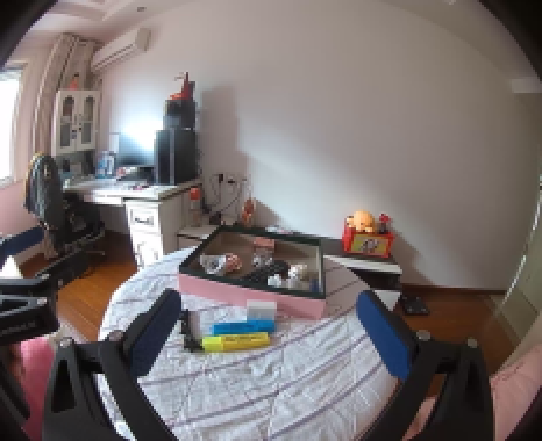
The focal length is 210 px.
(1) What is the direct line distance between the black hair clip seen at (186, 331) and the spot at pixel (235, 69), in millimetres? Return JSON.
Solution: {"result_mm": 1611}
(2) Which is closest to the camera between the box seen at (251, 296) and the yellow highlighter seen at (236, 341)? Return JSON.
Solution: {"result": "yellow highlighter"}
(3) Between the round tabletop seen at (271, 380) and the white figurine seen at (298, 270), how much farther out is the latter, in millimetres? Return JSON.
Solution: {"result_mm": 214}
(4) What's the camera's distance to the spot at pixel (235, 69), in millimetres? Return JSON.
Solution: {"result_mm": 1171}
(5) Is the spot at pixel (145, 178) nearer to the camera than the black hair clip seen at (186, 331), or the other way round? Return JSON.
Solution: {"result": "black hair clip seen at (186, 331)"}
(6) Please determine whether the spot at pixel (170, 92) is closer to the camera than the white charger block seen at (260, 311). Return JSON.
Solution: {"result": false}
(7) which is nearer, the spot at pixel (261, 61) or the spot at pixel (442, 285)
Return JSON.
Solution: {"result": "spot at pixel (261, 61)"}
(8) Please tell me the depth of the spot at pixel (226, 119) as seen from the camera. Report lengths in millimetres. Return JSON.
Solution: {"result_mm": 1323}
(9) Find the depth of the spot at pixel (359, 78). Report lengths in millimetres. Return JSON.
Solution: {"result_mm": 1054}
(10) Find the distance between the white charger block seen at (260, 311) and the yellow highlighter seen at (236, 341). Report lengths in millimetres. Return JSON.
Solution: {"result_mm": 68}
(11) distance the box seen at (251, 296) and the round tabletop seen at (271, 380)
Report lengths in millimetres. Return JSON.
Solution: {"result_mm": 155}
